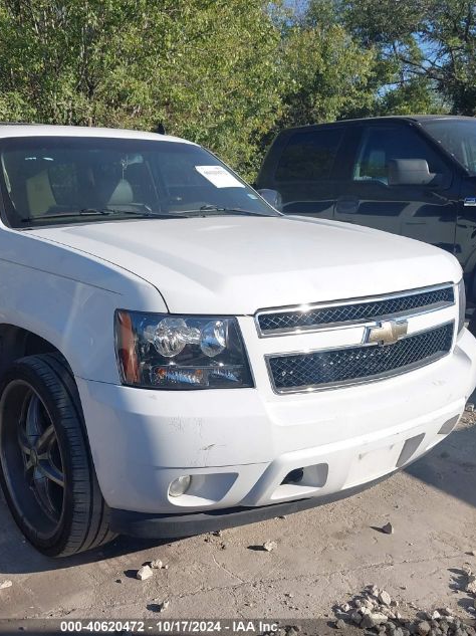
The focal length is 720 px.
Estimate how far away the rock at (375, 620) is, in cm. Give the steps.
Endpoints: (361, 619), (387, 619)
Actual size ~ 9.8 cm
Size in the image = 387 - 361 = 26 px
Distance from the camera = focal length * actual size / size in the image = 720 * 9.8 / 26 = 271.4 cm
